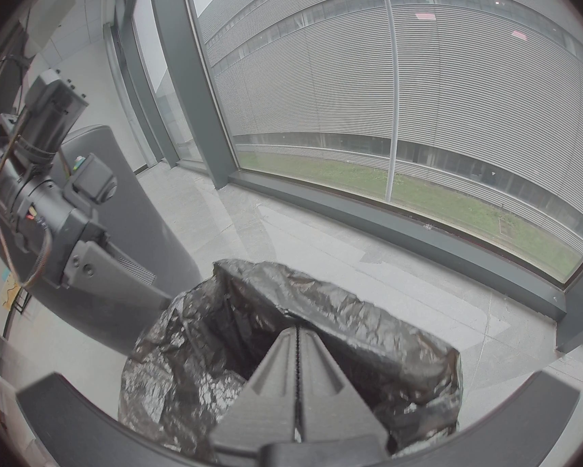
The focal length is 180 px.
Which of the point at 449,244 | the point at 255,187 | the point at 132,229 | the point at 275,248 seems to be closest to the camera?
the point at 132,229

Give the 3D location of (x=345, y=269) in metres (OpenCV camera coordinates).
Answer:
(0.122, 0.080, 0.384)

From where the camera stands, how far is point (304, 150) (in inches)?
22.04

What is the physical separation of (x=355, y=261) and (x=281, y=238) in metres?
0.210

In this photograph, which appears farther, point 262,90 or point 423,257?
point 262,90

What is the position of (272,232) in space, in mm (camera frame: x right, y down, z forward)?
(-58, -3, 523)

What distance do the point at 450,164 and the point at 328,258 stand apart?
356mm

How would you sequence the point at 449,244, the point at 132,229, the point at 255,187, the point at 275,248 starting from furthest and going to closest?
the point at 255,187 → the point at 275,248 → the point at 449,244 → the point at 132,229

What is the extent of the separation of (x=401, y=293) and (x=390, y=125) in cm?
37.3

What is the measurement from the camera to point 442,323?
241 mm

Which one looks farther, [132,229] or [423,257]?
[423,257]

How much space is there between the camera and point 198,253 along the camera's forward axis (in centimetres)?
51.8

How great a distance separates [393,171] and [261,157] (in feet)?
1.760

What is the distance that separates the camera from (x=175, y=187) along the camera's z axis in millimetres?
1044

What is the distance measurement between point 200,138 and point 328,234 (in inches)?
27.86

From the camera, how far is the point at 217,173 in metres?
0.798

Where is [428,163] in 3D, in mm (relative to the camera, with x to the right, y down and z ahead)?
(313, -161, 323)

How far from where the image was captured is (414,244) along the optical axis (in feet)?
1.187

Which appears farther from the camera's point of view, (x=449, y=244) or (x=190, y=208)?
(x=190, y=208)

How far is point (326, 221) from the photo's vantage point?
51.0cm

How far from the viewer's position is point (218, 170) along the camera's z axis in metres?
0.796

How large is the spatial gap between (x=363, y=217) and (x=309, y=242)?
0.512 feet

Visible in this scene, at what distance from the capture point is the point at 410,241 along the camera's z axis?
36.7 cm
